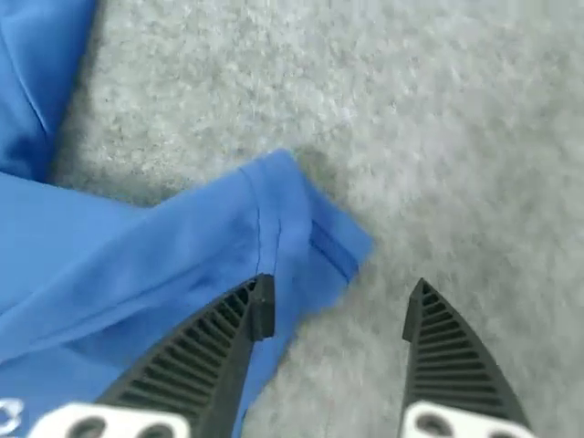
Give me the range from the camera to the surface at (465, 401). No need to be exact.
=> Approx. 0.08 meters.
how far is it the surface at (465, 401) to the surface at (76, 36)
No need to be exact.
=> Approx. 0.18 meters.
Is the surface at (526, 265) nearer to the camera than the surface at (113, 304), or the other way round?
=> The surface at (113, 304).
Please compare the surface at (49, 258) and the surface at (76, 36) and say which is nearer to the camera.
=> The surface at (49, 258).
